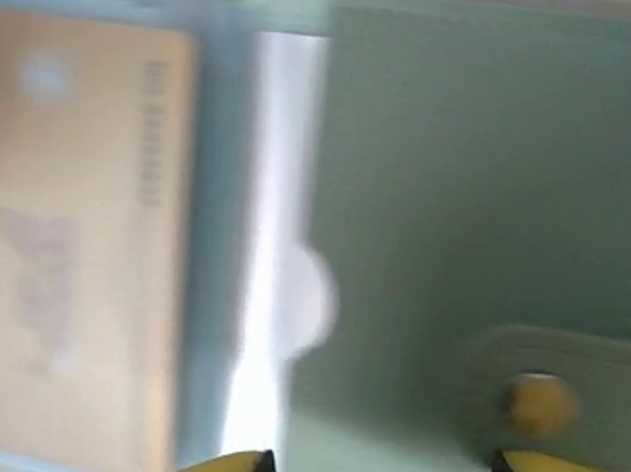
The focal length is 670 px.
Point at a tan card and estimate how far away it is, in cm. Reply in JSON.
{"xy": [60, 115], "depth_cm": 11.9}
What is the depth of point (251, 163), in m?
0.116
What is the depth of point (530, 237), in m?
0.102
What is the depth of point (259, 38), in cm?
11.4
